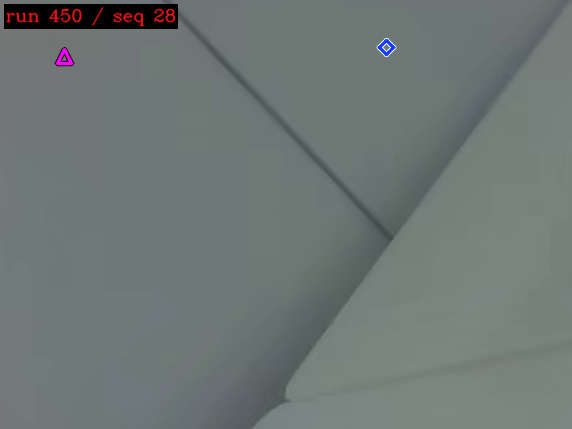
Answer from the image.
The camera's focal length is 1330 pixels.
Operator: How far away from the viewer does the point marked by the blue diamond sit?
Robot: 1.130 m
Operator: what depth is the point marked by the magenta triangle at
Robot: 1.017 m
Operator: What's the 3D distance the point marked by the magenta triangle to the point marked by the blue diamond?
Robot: 0.278 m
